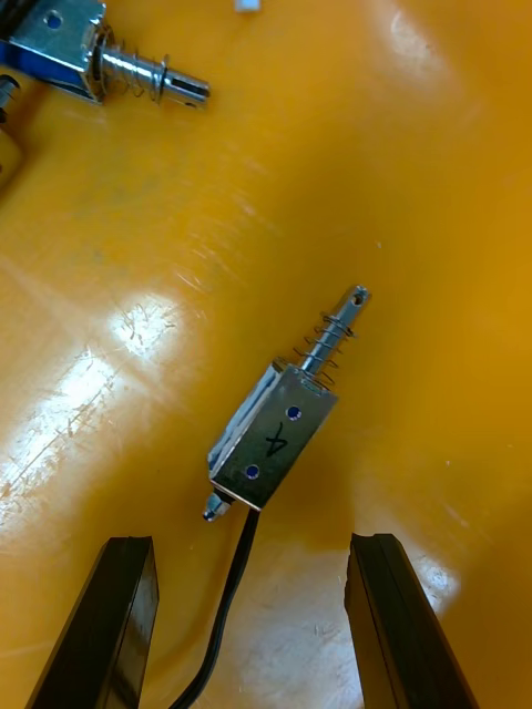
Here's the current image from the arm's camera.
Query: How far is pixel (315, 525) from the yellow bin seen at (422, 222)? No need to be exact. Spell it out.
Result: eight centimetres
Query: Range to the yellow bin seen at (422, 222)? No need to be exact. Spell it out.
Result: eleven centimetres
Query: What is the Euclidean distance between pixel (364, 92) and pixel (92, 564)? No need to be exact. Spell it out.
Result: thirteen centimetres
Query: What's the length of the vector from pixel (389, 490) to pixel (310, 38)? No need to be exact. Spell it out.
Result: eleven centimetres
